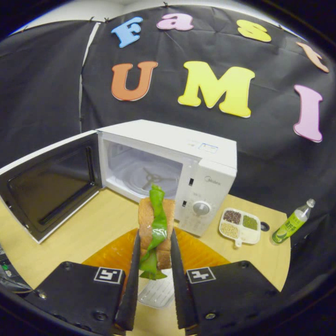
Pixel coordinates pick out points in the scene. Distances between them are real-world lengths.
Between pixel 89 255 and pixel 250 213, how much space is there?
576mm

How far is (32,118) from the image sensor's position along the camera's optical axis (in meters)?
0.66

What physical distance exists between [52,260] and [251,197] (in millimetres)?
839

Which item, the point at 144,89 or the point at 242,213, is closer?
the point at 242,213

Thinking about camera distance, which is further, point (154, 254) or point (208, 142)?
point (208, 142)

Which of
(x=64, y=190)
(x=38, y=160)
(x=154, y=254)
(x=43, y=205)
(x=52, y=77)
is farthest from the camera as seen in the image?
(x=52, y=77)

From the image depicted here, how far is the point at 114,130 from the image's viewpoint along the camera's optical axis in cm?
45.4

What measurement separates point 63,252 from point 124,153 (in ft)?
1.56

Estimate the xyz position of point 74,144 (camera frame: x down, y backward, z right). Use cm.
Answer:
(-7.4, -33.6, -24.6)

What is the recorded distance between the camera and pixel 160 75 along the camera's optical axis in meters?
0.62

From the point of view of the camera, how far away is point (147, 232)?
11.7cm

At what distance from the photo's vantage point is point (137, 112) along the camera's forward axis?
75.8 centimetres

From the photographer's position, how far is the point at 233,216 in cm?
47.1

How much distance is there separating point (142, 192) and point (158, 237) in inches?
14.99

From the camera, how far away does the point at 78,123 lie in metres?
0.98

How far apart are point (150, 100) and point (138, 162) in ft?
1.26

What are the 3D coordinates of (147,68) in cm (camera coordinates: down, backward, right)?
(-60.8, -62.4, -8.8)

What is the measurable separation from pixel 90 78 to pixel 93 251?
1.10 metres

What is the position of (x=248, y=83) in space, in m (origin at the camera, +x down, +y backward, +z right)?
(-0.419, -0.485, 0.369)

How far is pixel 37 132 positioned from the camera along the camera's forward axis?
2.412ft

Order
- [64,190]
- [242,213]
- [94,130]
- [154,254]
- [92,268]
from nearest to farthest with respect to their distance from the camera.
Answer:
[92,268], [154,254], [64,190], [94,130], [242,213]

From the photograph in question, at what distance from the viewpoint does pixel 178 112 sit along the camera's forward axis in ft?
2.23

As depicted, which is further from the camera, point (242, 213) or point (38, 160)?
point (242, 213)
